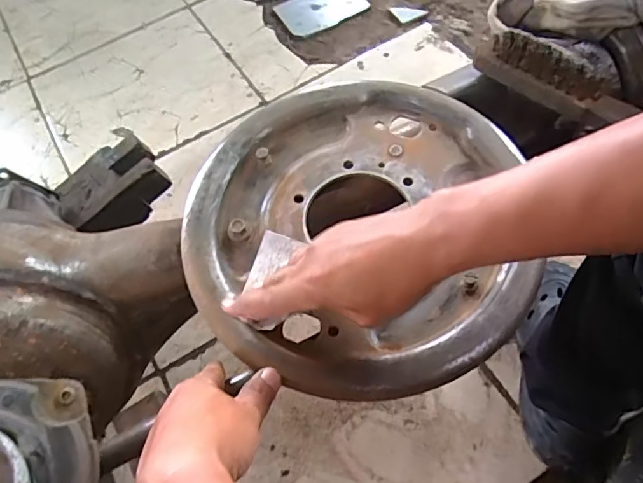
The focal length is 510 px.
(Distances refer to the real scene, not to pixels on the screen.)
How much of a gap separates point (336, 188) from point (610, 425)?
0.39 m

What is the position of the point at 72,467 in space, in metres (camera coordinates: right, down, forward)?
(-0.167, 0.152, 0.336)

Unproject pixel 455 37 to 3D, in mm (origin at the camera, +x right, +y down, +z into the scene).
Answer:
(267, -407, 1025)

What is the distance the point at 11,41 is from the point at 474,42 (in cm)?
98.1

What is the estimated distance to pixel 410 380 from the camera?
1.198ft

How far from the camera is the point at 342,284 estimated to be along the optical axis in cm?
32.4

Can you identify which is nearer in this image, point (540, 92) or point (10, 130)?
point (540, 92)

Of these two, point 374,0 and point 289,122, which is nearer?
point 289,122

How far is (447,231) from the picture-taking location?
307mm

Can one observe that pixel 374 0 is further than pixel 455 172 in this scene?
Yes

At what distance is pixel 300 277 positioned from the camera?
13.14 inches

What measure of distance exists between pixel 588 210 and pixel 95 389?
410 mm

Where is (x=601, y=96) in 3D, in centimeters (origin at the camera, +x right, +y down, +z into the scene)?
(24.9, -12.9, 45.5)

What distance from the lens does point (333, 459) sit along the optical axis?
0.67 metres

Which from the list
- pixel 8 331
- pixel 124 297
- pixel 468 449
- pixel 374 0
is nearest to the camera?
pixel 8 331

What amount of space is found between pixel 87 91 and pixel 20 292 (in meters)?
0.76

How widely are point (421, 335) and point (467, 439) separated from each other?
0.36 m

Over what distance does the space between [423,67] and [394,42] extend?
0.10 m

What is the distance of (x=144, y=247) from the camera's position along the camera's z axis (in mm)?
450

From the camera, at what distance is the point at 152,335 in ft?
1.57

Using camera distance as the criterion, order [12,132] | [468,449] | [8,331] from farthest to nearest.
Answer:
[12,132] → [468,449] → [8,331]

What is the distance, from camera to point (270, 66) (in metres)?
1.04

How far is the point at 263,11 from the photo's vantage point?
3.667 feet
